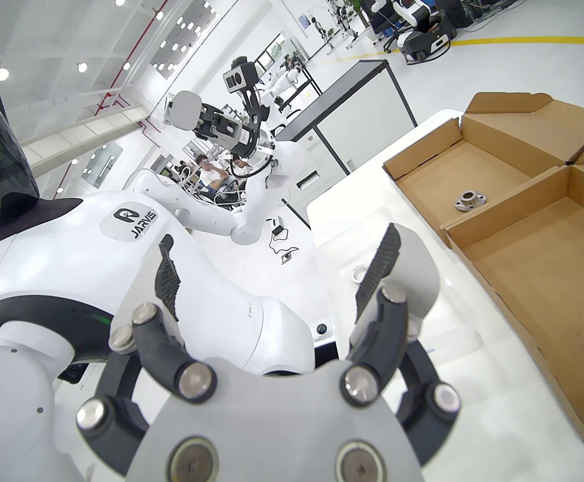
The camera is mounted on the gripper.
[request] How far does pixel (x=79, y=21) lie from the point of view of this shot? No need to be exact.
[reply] 298 cm, roughly.
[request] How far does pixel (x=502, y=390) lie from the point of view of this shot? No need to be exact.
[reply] 26 cm, roughly.
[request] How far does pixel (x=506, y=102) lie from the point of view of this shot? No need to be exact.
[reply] 50 cm, roughly.
